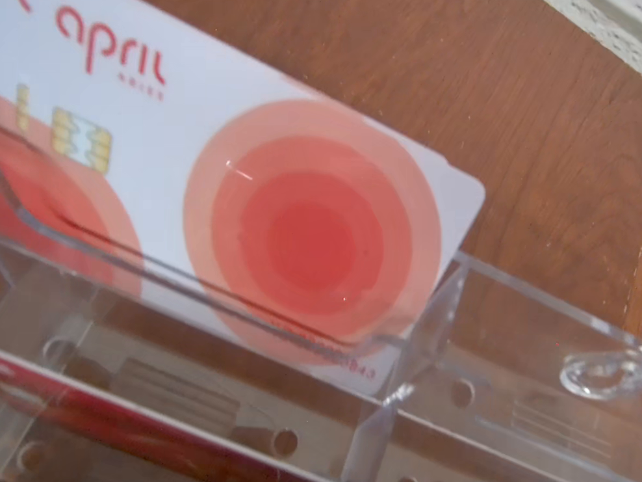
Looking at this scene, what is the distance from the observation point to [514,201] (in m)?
0.224

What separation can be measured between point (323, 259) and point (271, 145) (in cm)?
2.4

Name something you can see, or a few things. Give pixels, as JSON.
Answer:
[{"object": "dark red credit card", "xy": [113, 417]}]

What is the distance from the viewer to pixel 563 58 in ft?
0.911

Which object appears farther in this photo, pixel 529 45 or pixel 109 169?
pixel 529 45

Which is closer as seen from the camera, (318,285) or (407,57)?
(318,285)

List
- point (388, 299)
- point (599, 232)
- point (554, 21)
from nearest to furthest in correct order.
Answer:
1. point (388, 299)
2. point (599, 232)
3. point (554, 21)

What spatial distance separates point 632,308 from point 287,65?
0.216 m

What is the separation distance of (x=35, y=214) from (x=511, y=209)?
0.655 ft

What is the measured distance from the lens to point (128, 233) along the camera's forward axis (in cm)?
10.2

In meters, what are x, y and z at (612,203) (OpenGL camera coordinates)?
(0.171, 0.021, -0.236)

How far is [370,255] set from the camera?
0.091m

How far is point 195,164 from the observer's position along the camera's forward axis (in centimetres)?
9.3

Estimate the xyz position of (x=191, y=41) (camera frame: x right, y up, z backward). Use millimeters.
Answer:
(-22, 32, -84)

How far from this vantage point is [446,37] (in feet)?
0.866

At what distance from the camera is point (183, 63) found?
86mm

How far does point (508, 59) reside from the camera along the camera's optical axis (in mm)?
267

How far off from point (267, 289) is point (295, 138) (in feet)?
0.106
